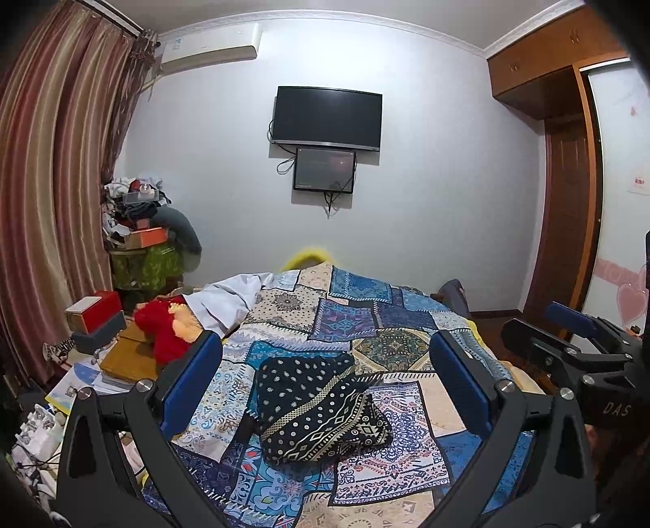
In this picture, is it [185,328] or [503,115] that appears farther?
[503,115]

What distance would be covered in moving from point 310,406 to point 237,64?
2.14 m

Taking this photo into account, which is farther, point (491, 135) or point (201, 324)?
point (491, 135)

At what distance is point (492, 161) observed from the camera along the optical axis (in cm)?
163.0

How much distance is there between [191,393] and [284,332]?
0.65m

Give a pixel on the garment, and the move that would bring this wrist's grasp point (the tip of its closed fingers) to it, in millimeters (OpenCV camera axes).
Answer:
(317, 406), offset (-15, 226, 264)

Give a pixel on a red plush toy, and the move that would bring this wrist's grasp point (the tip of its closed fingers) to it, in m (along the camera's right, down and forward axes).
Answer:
[161,329], offset (-0.444, 0.148, 0.420)

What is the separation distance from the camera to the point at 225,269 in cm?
176.7

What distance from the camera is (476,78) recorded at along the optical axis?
1.44 metres

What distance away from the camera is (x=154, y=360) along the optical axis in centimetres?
54.3

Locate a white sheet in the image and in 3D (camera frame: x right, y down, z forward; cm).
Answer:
[232, 297], at (-33.5, 12.7, 84.6)

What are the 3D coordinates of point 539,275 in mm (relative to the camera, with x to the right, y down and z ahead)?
(2038, 132, 1732)

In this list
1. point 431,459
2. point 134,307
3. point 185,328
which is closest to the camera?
point 431,459

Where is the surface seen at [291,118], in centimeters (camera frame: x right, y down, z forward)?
(-22.7, -96.3, 147.1)

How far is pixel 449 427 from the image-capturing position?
0.35m

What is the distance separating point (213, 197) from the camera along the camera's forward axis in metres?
1.63

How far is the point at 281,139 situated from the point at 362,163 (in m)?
0.58

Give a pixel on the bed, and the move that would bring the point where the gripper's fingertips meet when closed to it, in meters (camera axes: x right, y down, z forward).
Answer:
[410, 313], offset (0.303, 0.148, 0.708)

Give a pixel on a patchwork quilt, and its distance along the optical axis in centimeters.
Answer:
[358,321], 80.2 centimeters

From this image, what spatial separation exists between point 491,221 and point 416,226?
2.410ft

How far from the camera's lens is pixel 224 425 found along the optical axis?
1.110ft

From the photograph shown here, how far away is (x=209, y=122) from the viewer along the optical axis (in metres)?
1.49
